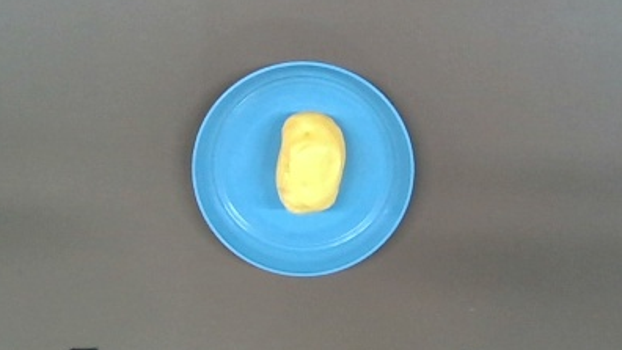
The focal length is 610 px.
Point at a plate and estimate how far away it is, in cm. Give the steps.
Location: (236, 149)
Edge pixels: (192, 168), (413, 168)
Span in the image = 413 − 192 = 221 px
Actual span ≈ 19.9 cm
Distance from the camera = focal length × actual span / span in the image = 610 × 19.9 / 221 = 54.9 cm
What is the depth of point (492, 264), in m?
0.582
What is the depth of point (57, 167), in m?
0.561
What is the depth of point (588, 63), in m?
0.547
